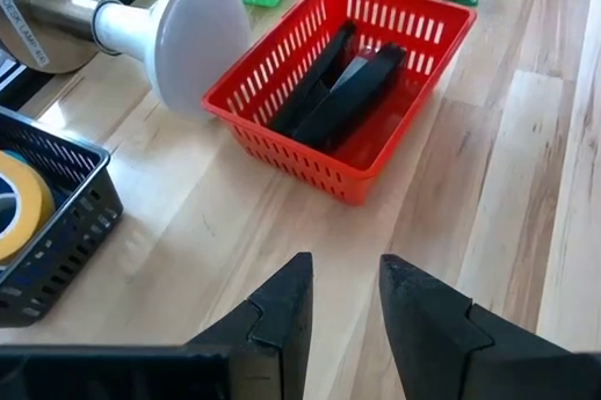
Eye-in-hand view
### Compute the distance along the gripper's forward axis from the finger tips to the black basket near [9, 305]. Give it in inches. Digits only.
2.6

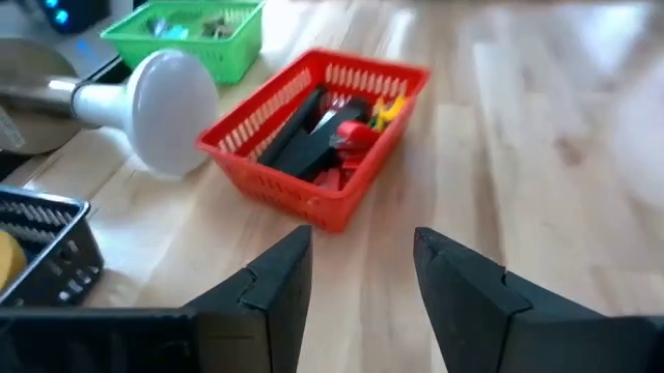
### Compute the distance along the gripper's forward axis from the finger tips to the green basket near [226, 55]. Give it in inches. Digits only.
11.2

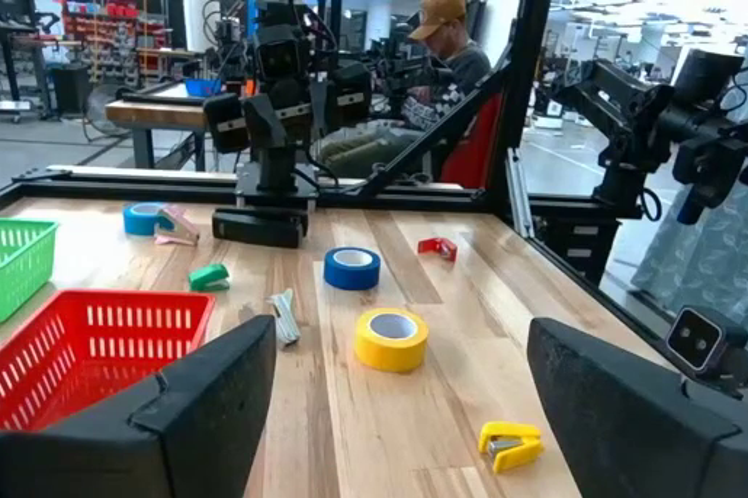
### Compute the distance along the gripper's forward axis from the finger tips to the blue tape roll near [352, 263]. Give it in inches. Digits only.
15.6

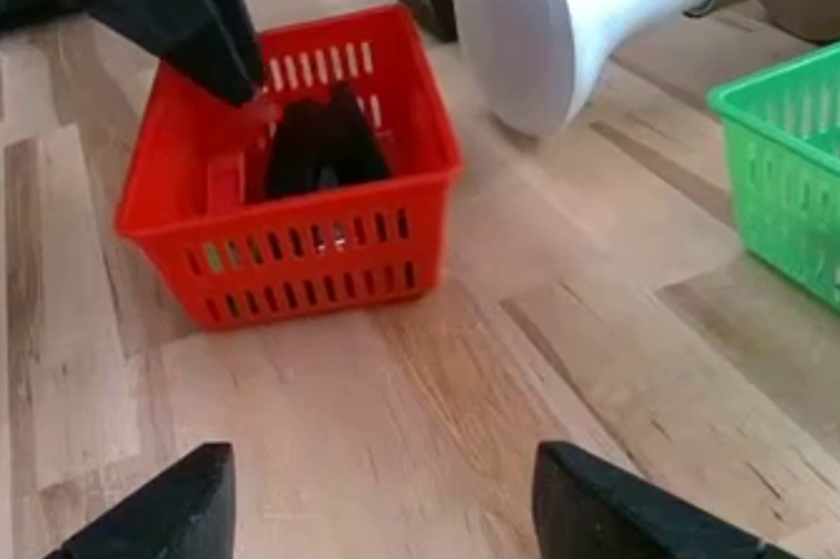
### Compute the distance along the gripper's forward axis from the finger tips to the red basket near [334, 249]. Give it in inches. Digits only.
6.9

